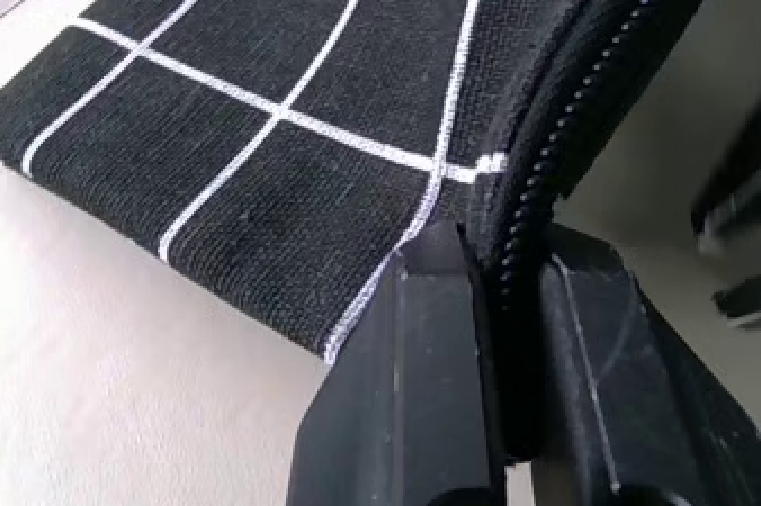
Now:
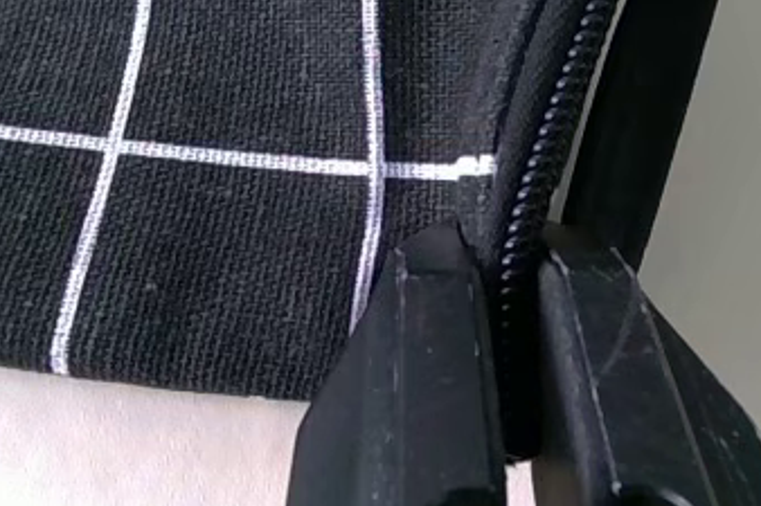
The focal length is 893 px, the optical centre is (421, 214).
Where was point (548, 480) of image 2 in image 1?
on the gripper
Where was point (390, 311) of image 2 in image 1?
on the gripper
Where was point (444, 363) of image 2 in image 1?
on the gripper
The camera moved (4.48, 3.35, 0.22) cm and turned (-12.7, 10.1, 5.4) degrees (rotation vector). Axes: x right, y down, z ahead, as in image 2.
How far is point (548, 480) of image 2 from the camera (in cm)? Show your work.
Match in image 1: it moves with the camera, so can't triangulate
Depth by eye ≈ 7.5 cm
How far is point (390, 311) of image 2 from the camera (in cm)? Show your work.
Match in image 1: it moves with the camera, so can't triangulate
Depth by eye ≈ 7.5 cm
